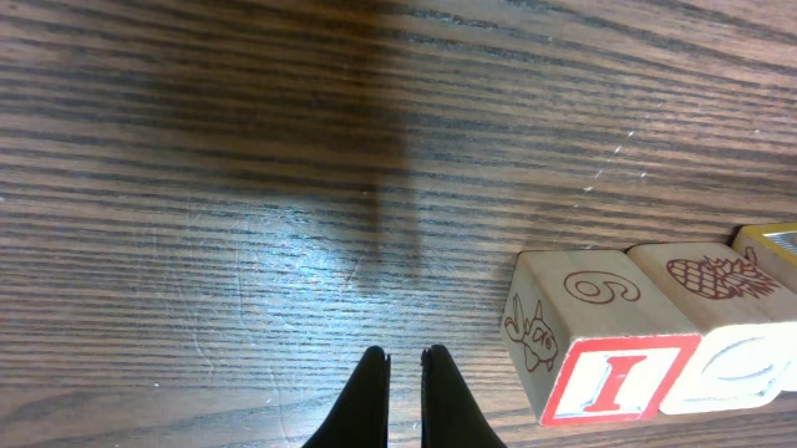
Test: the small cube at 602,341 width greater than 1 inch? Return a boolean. true
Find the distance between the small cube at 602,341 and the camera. 3.2 inches
